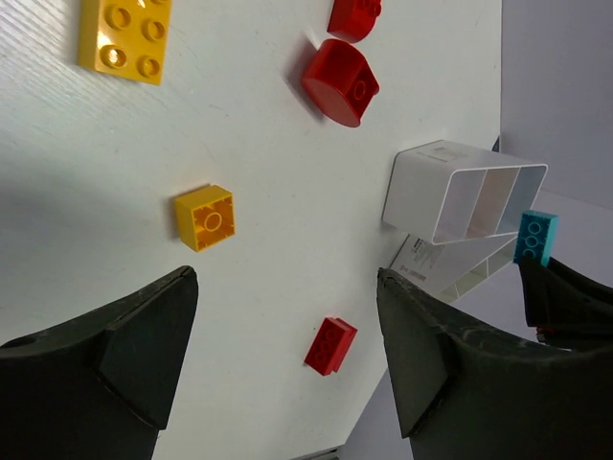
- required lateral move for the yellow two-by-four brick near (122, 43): left
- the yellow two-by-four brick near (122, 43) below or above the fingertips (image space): above
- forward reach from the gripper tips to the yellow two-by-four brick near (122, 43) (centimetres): 9
